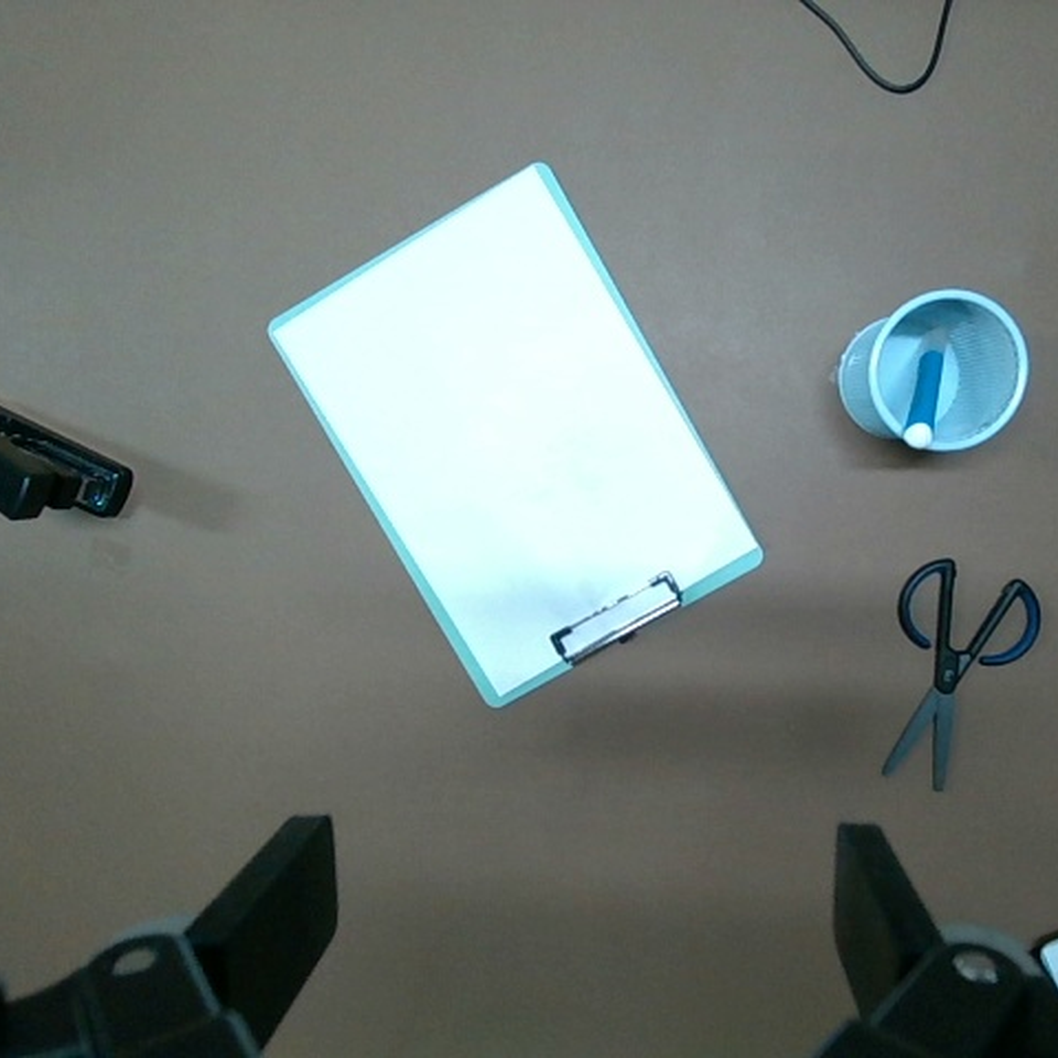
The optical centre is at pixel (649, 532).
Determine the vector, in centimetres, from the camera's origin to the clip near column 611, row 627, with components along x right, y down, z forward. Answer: -2.6, 6.5, 59.0
